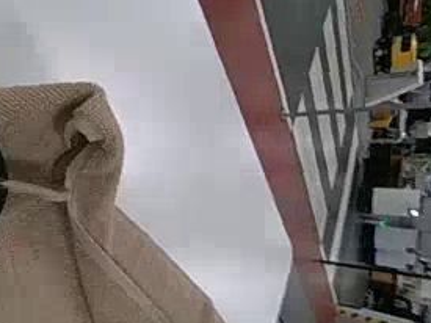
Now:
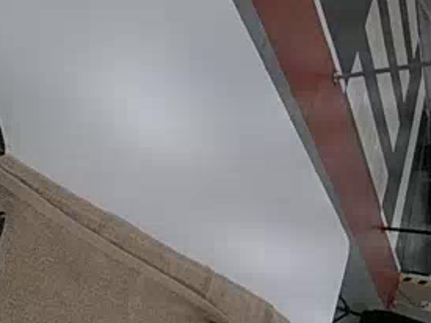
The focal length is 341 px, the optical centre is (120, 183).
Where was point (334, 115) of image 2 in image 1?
[282, 150]
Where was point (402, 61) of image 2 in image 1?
[338, 105]
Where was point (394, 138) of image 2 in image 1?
[332, 178]
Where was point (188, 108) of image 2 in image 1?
[131, 59]
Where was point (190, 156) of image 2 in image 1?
[130, 110]
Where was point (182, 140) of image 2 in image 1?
[122, 90]
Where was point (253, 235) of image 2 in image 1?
[195, 218]
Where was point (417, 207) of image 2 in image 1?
[351, 245]
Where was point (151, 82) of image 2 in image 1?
[89, 15]
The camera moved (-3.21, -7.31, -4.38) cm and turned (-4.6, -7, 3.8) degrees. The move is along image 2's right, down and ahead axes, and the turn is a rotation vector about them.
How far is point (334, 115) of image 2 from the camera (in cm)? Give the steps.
Match in image 1: (282, 150)
Lens distortion: small
With the camera's turn undone = (282, 150) rotated by (4.6, 7, -3.8) degrees = (335, 106)
Shift in y = 106 − 115 = -9 px, too small to triangulate
Estimated depth ≈ 309.4 cm
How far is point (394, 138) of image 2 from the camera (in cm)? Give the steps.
Match in image 1: (332, 178)
Lens distortion: small
With the camera's turn undone = (332, 178) rotated by (4.6, 7, -3.8) degrees = (395, 132)
Shift in y = 132 − 138 = -6 px, too small to triangulate
Estimated depth ≈ 485.9 cm
